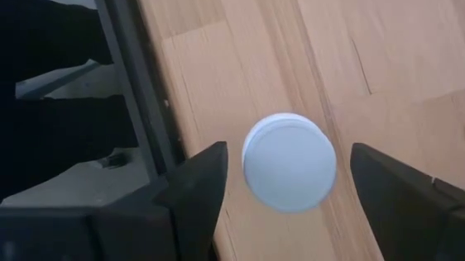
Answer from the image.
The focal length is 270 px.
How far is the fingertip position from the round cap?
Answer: 11 millimetres.
